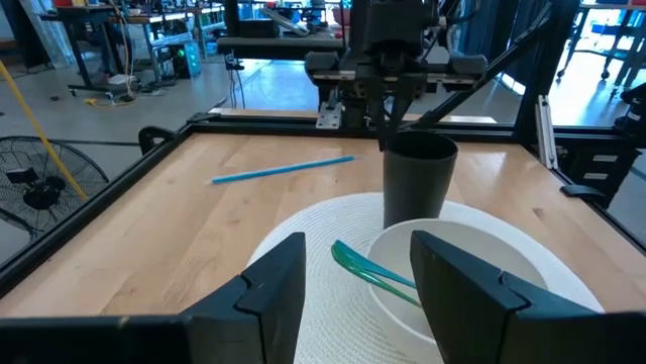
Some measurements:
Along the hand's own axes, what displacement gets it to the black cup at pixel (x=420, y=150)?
Right: 3.9 inches, down: 1.4 inches, forward: 10.8 inches.
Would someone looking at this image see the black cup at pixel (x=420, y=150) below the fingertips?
No.
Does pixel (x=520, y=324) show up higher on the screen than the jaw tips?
No.
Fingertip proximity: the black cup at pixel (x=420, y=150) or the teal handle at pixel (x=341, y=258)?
The teal handle.
